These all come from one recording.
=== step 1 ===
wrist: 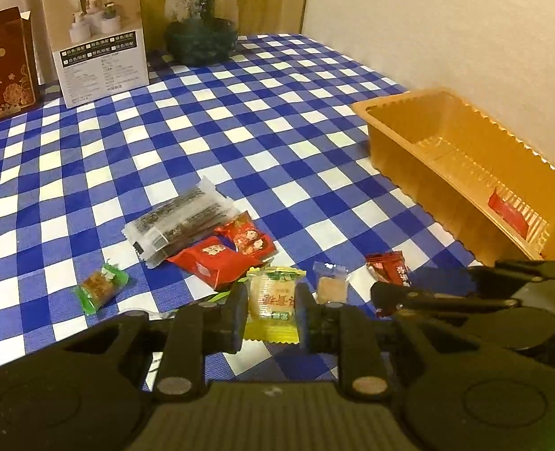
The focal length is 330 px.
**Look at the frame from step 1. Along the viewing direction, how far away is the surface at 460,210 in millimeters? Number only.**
265

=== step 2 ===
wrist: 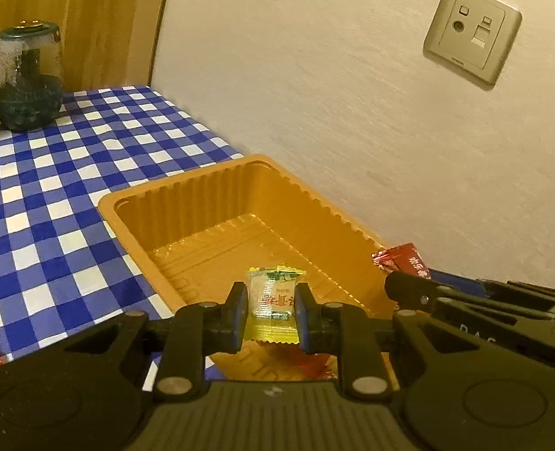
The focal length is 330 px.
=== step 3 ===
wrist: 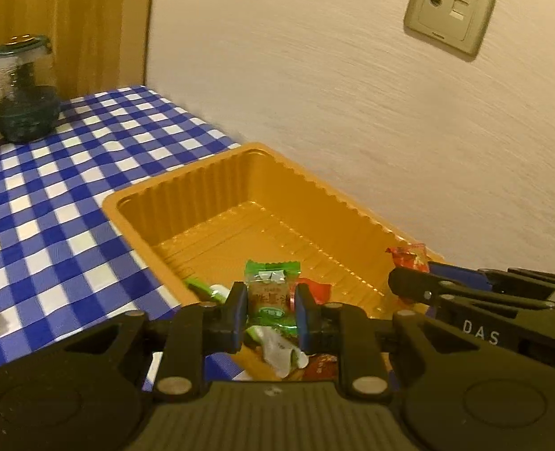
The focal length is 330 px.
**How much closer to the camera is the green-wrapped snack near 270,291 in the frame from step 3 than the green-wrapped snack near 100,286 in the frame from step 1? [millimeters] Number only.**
65

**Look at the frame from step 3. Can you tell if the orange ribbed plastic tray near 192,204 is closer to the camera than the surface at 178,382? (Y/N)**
N.

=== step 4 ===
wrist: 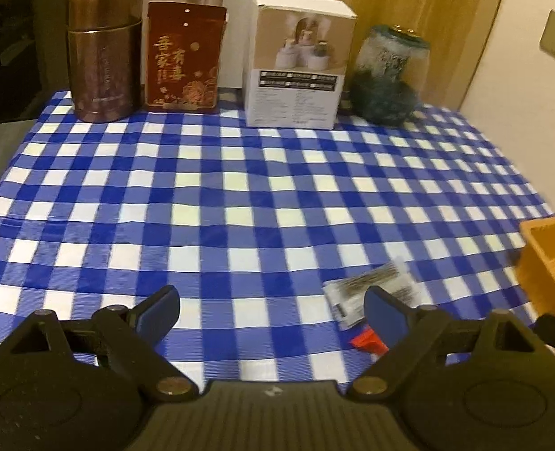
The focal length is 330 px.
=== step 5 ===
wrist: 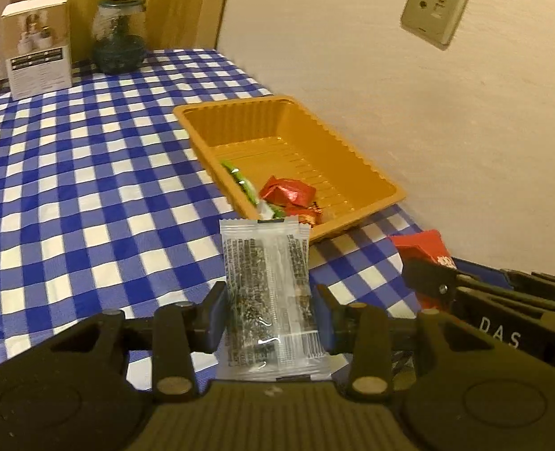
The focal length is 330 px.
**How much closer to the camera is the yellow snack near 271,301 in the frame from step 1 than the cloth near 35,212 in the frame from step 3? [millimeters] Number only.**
179

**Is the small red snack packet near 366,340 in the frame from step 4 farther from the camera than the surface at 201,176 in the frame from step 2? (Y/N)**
N.

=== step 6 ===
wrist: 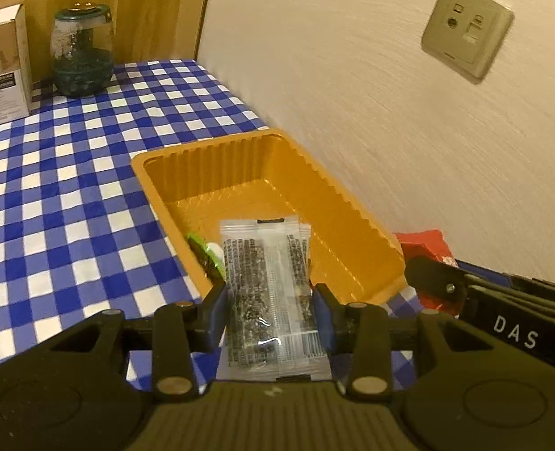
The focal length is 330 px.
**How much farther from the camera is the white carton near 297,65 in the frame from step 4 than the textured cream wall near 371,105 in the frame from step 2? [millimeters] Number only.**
55

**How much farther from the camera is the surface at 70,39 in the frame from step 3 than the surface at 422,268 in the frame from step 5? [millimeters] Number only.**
284

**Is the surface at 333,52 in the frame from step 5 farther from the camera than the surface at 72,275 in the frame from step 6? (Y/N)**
Y.

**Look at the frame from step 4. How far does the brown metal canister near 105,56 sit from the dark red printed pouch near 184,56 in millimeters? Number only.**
109

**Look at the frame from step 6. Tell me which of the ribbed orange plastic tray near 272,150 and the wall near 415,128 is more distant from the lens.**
ribbed orange plastic tray

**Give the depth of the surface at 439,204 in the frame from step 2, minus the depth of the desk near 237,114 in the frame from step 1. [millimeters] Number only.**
-68

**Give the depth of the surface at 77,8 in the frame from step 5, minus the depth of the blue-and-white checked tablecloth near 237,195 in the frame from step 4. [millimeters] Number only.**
150

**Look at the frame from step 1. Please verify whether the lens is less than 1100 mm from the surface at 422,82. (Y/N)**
Y.

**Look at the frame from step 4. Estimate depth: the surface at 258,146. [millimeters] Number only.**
430

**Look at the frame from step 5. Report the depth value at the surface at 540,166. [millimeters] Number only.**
298

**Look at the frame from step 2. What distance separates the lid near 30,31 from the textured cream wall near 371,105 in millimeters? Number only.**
479

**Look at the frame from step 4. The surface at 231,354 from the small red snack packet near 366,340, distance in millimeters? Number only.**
107

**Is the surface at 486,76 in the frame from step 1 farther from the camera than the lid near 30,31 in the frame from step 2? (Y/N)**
Y.

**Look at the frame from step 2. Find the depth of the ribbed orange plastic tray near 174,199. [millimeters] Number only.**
313

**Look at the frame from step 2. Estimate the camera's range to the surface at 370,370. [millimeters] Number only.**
67

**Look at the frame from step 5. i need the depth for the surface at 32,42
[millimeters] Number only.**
414

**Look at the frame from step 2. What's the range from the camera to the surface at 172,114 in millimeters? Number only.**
556

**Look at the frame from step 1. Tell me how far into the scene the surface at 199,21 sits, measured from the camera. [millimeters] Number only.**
430

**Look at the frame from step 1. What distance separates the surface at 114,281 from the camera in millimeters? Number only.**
218

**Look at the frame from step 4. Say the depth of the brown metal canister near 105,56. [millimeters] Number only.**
352

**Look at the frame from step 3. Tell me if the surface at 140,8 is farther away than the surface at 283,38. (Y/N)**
Y.

